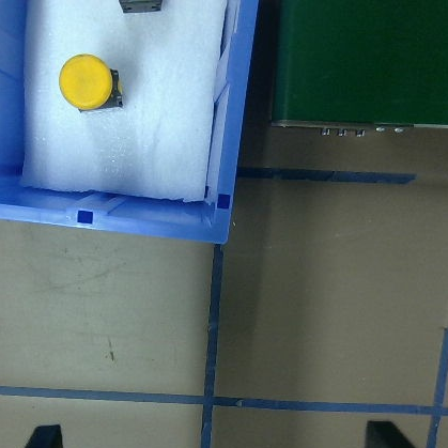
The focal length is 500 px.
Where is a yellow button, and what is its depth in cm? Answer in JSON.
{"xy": [85, 75], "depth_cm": 35.6}
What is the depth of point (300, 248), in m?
0.490
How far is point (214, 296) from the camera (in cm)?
50.0
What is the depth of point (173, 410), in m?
0.523
